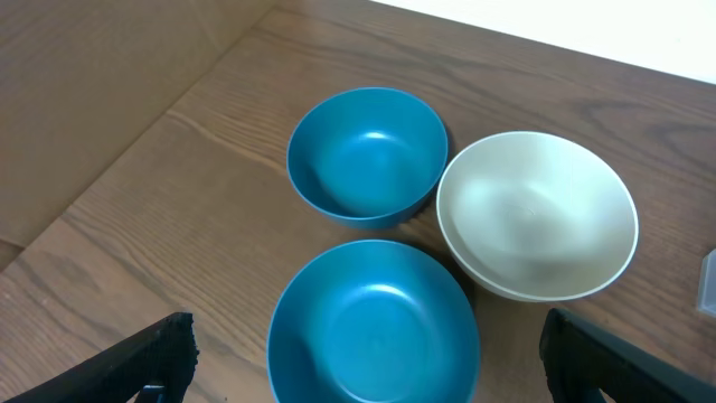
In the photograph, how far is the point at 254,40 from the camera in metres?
0.595

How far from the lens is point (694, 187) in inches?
14.92

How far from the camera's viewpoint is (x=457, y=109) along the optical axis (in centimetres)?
47.2

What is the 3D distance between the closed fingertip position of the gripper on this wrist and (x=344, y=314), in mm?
270

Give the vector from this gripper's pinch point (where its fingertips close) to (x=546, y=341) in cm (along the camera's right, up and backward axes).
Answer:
(4.9, -0.2, 0.3)

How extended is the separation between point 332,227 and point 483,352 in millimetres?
197

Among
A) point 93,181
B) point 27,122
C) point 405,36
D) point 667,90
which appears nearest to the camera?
point 27,122

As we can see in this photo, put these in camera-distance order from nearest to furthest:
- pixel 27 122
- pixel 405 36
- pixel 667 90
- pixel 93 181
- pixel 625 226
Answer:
pixel 625 226 < pixel 27 122 < pixel 667 90 < pixel 93 181 < pixel 405 36

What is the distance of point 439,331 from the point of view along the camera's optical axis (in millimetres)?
325

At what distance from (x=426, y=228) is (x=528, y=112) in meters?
0.207

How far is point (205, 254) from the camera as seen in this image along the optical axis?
41.2 cm

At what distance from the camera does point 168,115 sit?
53.3 centimetres

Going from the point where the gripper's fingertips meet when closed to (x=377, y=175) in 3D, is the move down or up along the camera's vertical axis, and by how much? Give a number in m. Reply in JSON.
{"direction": "up", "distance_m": 0.066}

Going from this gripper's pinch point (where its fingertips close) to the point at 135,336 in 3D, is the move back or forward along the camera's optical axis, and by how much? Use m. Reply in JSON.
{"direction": "back", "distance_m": 0.018}

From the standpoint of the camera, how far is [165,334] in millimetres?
82

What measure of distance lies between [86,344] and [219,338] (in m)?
0.148

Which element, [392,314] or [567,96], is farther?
[567,96]

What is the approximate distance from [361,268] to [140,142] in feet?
1.265

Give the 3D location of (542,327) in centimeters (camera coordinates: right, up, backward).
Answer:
(16.6, -11.5, -33.2)

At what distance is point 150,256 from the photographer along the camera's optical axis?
419 millimetres

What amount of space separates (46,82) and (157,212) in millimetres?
183

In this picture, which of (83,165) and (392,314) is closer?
(392,314)

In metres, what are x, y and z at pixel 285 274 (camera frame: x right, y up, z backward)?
(-0.081, -0.077, -0.388)

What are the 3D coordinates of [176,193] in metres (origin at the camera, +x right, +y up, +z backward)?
(-0.236, 0.012, -0.461)

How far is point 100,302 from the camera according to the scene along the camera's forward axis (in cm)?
39.9

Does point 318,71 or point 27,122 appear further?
point 318,71

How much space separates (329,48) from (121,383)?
0.563m
